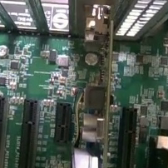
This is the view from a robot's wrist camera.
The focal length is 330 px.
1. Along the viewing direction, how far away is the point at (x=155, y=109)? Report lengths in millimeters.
214 mm
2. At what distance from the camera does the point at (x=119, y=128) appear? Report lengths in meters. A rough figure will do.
0.21 m
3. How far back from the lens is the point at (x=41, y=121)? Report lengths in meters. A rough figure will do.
0.21 m
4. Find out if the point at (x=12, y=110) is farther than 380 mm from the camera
no
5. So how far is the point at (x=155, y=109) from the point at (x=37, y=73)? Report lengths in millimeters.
79 mm
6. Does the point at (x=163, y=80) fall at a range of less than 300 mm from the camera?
yes
